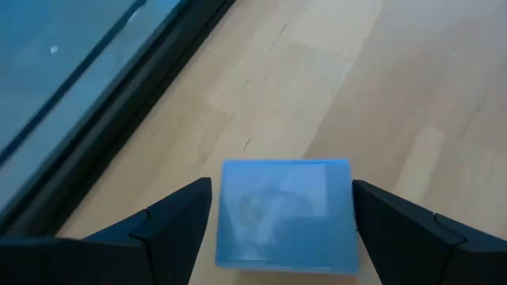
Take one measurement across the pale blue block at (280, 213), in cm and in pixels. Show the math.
Real span ≈ 5.4 cm
Edge pixels: (219, 210), (354, 217)
Apparent span = √((354 - 219)² + (217 - 210)²) = 135 px
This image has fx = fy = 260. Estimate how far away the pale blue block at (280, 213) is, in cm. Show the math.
Depth = focal length · real span / apparent span = 260 · 5.4 / 135 = 10.4 cm
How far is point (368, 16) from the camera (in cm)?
16.7
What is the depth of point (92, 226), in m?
0.14
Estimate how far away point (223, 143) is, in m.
0.15
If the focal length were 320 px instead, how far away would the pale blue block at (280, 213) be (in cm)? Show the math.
Depth = focal length · real span / apparent span = 320 · 5.4 / 135 = 12.8 cm
